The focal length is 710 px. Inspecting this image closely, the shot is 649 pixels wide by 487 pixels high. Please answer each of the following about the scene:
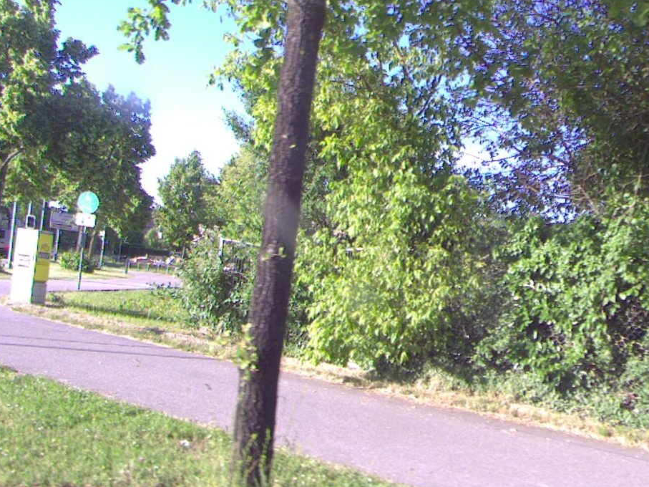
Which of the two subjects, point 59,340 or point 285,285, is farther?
point 59,340

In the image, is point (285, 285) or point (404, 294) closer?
point (285, 285)

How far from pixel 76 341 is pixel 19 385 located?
3959 millimetres

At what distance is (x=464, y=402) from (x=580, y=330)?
159 cm

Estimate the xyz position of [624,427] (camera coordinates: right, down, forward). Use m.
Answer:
(3.25, 1.91, 7.17)

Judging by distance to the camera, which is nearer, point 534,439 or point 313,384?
point 534,439

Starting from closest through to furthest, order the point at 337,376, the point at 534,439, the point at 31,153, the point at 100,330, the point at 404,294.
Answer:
1. the point at 534,439
2. the point at 404,294
3. the point at 337,376
4. the point at 100,330
5. the point at 31,153

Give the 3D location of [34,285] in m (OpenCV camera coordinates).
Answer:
(-5.70, 0.86, 15.33)

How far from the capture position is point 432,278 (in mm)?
8954

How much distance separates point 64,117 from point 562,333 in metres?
22.3

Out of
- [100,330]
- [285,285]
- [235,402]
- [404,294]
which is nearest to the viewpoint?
[285,285]

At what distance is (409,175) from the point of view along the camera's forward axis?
812cm

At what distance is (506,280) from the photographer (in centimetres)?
838

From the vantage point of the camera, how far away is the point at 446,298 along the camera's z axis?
8052 millimetres

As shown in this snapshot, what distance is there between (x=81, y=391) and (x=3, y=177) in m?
23.2

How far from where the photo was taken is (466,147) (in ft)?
29.6

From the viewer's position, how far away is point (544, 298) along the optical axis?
7.95m

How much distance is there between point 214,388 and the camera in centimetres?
803

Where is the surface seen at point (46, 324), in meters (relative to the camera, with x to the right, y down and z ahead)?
(-4.78, 1.40, 13.29)

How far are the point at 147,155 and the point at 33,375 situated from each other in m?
31.0

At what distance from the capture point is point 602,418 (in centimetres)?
731

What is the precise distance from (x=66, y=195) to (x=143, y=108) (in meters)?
5.96

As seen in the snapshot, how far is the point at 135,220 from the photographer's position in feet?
151
